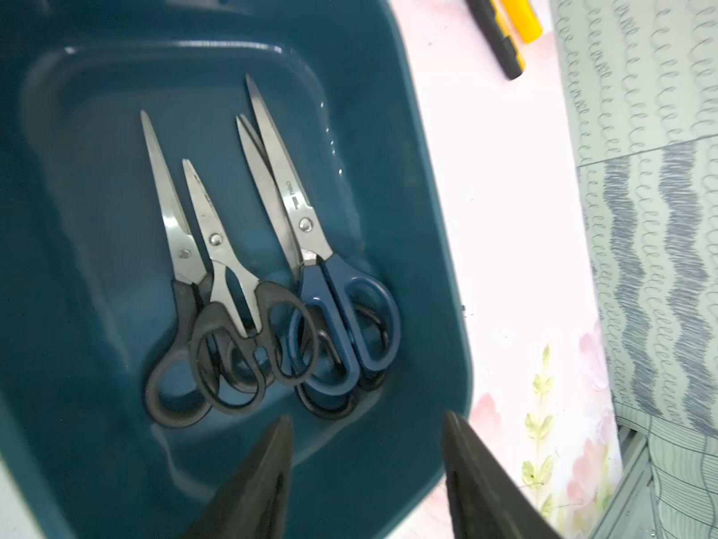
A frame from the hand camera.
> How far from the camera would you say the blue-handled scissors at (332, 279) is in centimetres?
The depth is 16.1 centimeters.
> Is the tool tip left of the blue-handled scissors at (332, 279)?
no
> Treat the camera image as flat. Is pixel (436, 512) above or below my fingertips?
Pixel (436, 512) appears below the fingertips in the camera image.
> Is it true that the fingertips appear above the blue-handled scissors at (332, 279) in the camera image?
No.
